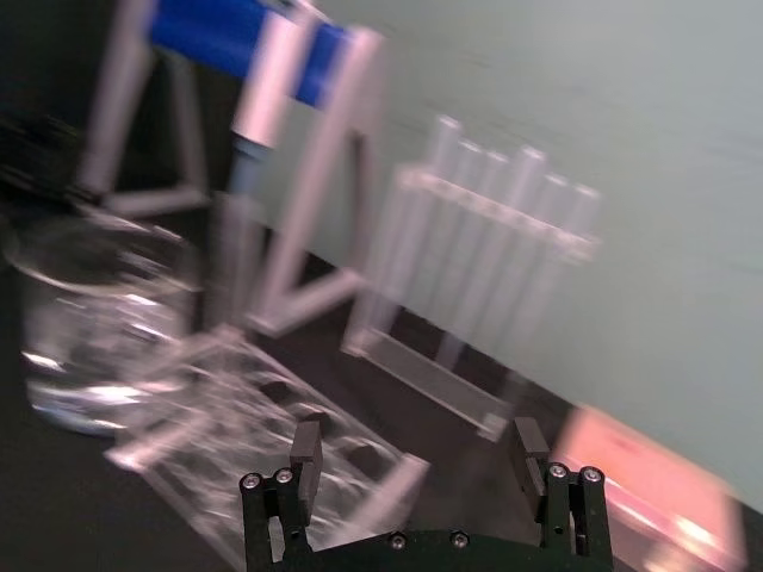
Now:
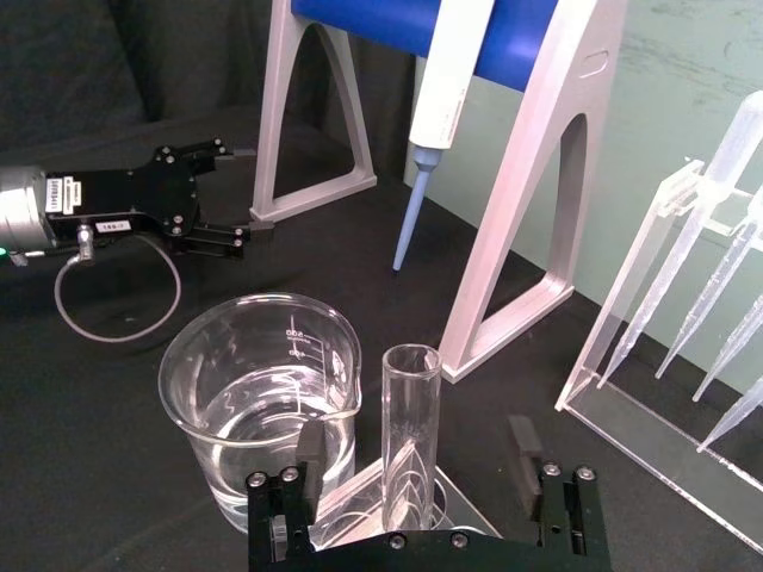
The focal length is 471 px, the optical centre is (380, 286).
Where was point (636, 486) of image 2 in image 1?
[398, 392]
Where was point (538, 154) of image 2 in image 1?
[328, 149]
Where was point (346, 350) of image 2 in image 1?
[182, 264]
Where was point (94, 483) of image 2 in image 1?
out of view
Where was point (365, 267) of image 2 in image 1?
[192, 258]
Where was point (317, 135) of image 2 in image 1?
[148, 158]
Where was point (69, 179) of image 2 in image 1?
out of view
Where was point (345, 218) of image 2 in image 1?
[174, 222]
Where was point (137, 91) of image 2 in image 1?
out of view
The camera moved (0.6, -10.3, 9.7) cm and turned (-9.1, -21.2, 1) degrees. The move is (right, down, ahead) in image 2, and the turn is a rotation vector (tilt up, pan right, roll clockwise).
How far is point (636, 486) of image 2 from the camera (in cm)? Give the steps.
In image 1: (398, 392)
Lens distortion: small
Corrected for the turn = (398, 392) rotated by (9.1, 21.2, -1) degrees = (583, 319)
Parallax in y = 319 - 486 = -167 px
Pixels from centre = 319 - 286 = 33 px
Depth = (focal length · move down - pixels from centre · move ahead) / parallax = (471 · (-10.3) - 33 · 9.7) / (-167) = (-4851.3 - 320.1) / (-167) = -5171.4 / (-167) = 31.0 cm
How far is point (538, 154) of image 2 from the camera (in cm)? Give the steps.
In image 1: (328, 149)
Lens distortion: small
Corrected for the turn = (328, 149) rotated by (9.1, 21.2, -1) degrees = (505, 57)
Parallax in y = 57 - 154 = -97 px
Pixels from centre = 57 - 286 = -229 px
Depth = (focal length · move down - pixels from centre · move ahead) / parallax = (471 · (-10.3) - (-229) · 9.7) / (-97) = (-4851.3 - (-2221.3)) / (-97) = -2630 / (-97) = 27.1 cm
